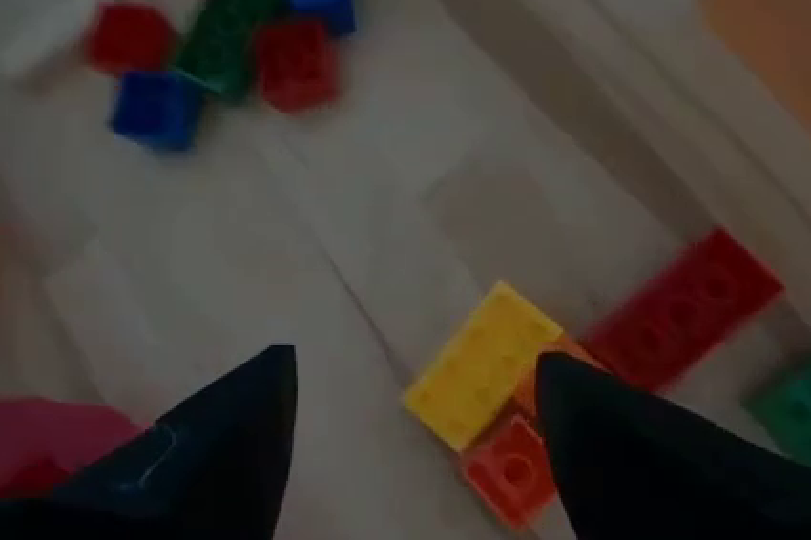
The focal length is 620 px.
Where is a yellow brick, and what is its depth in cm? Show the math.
Pixel: (481, 363)
Endpoints: (427, 428), (535, 307)
Apparent size = √((535 − 427)² + (428 − 307)²) = 162 px
Real size ≈ 6.4 cm
Distance = focal length × real size ÷ apparent size = 620 × 6.4 ÷ 162 = 24.5 cm
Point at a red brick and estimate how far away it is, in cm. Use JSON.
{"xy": [684, 308], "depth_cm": 23.0}
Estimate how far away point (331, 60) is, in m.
0.278
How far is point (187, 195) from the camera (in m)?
0.307
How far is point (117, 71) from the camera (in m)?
0.302
